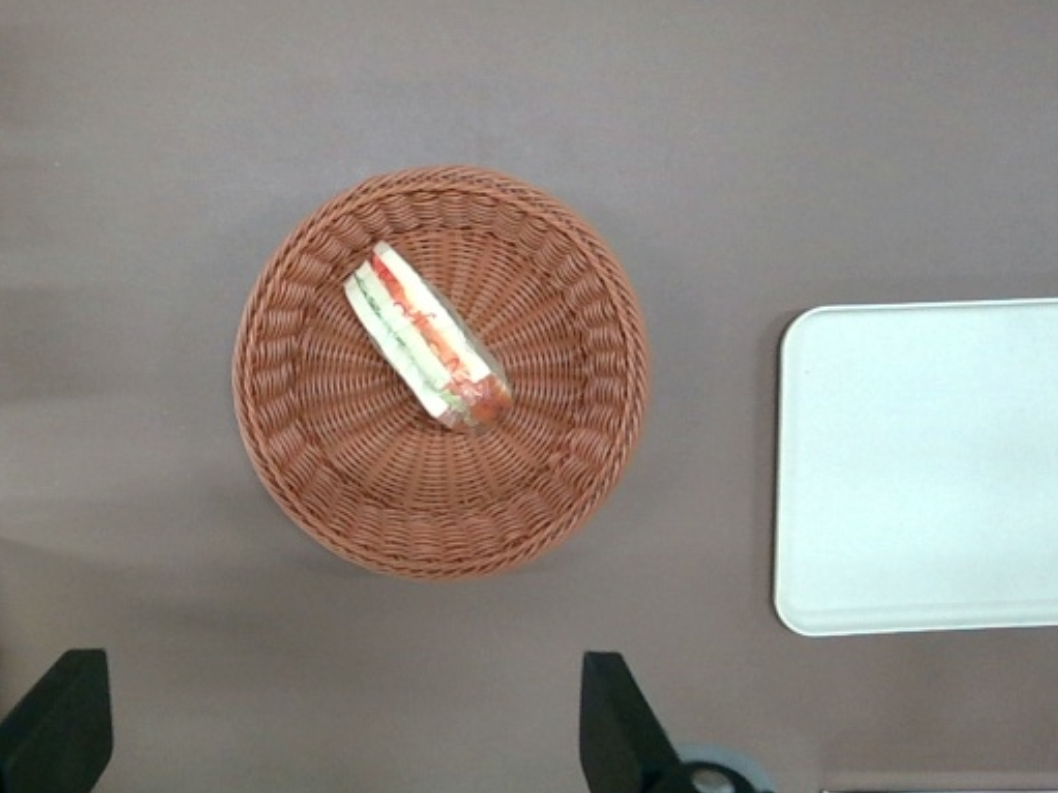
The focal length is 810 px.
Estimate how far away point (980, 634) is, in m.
0.656
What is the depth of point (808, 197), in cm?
60.9
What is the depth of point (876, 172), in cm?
60.8
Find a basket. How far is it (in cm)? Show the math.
Pixel: (408, 497)
Edges: (234, 372), (647, 372)
Size in the image = 647 - 234 = 413 px
True size: about 29.0 cm
Depth = focal length * true size / size in the image = 810 * 29.0 / 413 = 56.9 cm
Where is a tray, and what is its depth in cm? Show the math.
Pixel: (924, 415)
Edges: (921, 305), (921, 628)
Size in the image = 628 - 305 = 323 px
True size: about 26.2 cm
Depth = focal length * true size / size in the image = 810 * 26.2 / 323 = 65.7 cm
